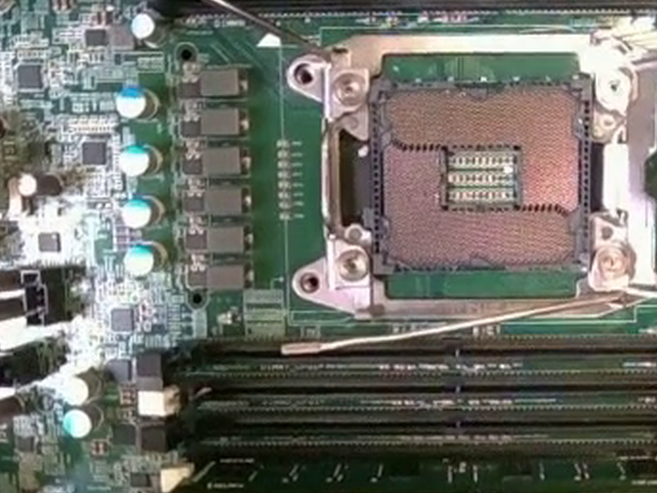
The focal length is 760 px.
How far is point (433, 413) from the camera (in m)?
0.21
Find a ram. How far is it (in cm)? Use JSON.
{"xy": [443, 474], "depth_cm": 19.8}
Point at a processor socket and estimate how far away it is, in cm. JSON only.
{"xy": [483, 173], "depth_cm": 20.3}
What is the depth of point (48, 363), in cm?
21.3
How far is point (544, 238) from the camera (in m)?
0.20
